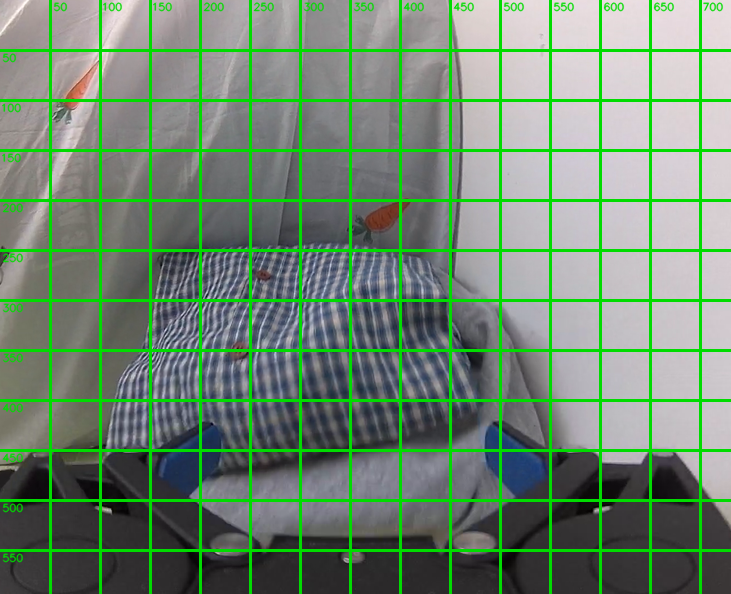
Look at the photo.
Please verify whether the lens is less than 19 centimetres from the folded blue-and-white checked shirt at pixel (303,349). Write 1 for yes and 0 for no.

0

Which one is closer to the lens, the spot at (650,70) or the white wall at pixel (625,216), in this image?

The spot at (650,70)

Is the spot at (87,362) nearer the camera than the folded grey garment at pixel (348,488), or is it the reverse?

The folded grey garment at pixel (348,488)

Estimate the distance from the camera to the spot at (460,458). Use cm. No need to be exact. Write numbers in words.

Twenty-three centimetres

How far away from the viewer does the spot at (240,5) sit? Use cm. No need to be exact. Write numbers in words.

Thirty-one centimetres

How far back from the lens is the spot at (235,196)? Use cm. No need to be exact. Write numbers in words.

Thirty-seven centimetres

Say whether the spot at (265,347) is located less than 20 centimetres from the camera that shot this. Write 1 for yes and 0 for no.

0

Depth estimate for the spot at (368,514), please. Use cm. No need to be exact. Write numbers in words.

Twenty-three centimetres

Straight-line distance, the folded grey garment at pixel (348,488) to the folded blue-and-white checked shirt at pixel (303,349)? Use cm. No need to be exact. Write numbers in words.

Nine centimetres

